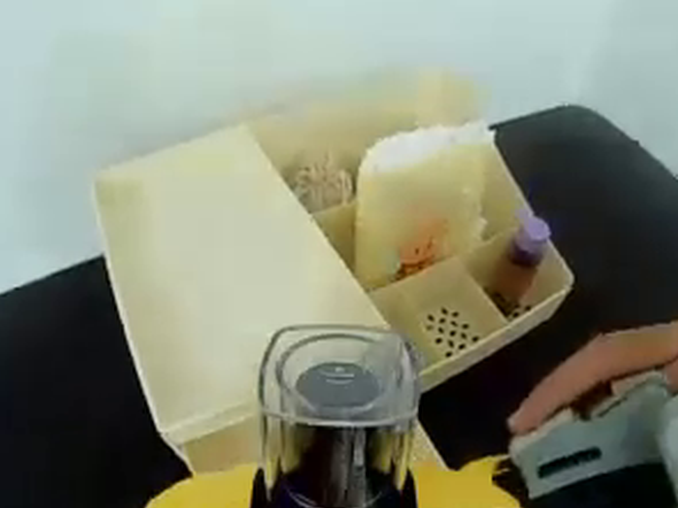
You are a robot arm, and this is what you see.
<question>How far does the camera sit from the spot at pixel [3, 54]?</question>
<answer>0.259 m or so.</answer>
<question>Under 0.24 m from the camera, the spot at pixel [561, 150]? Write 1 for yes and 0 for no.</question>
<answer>0</answer>
